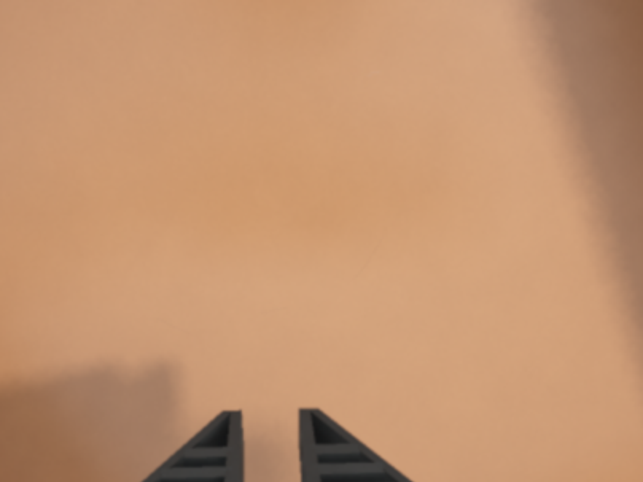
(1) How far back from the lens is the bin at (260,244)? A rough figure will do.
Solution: 143 millimetres.
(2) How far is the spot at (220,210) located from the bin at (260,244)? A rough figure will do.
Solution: 12 millimetres.
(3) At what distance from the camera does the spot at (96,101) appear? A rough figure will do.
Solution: 131 millimetres.
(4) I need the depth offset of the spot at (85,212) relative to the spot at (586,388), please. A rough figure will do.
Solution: -22 millimetres.
